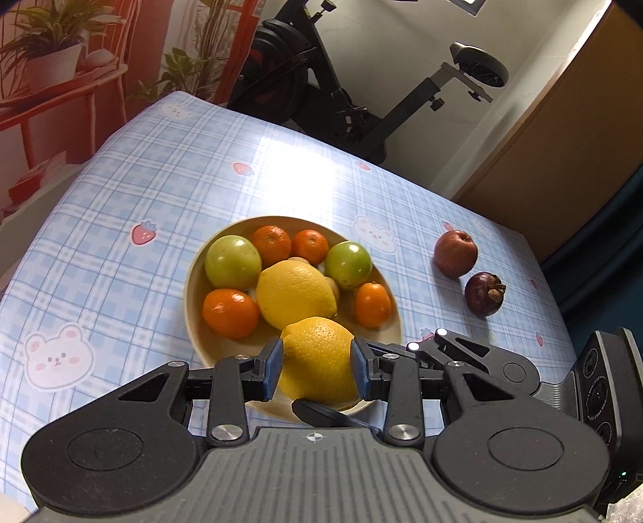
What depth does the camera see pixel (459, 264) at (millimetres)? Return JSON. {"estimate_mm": 340}
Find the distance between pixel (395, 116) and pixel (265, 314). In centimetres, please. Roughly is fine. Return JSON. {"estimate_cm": 85}
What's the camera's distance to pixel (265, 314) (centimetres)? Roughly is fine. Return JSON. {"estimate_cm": 21}
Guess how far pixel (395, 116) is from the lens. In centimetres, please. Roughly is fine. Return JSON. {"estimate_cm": 83}
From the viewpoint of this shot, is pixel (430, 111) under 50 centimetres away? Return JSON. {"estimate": false}
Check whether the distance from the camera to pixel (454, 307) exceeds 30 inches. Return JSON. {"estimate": false}
